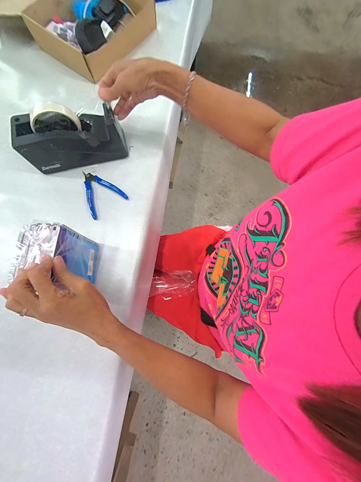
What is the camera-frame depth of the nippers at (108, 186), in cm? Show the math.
Edges: (96, 175), (96, 220)
Physical size parallel to the image plane: about 10.3 cm
Size in pixels = 220 - 175 = 45 px
Focal length: about 190 px
Depth = focal length * physical size / size in pixels = 190 * 10.3 / 45 = 43.5 cm
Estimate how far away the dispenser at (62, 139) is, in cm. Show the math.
Edges: (12, 148), (120, 125)
Physical size parallel to the image plane: about 22.9 cm
Size in pixels = sqrt((120 - 12)^2 + (148 - 125)^2) = 110 px
Depth = focal length * physical size / size in pixels = 190 * 22.9 / 110 = 39.6 cm
